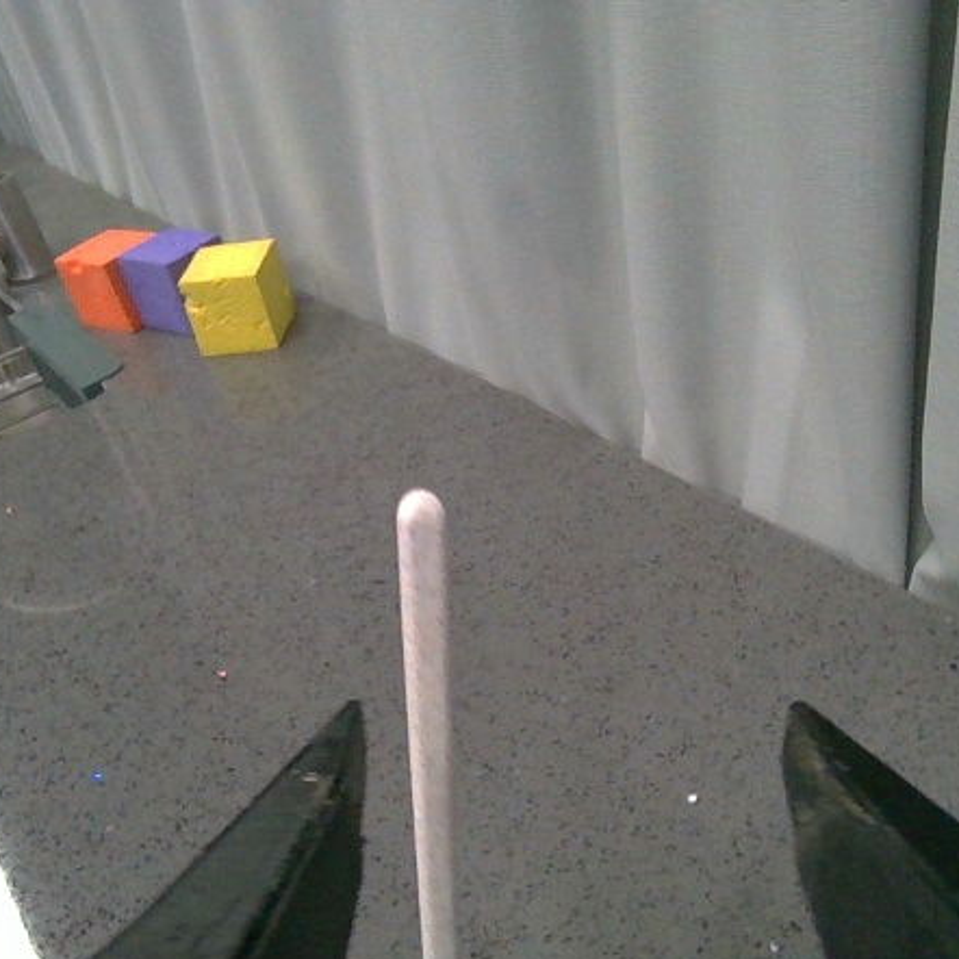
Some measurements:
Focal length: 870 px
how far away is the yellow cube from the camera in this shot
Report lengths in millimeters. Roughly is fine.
612 mm.
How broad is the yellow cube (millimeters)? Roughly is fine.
76 mm.
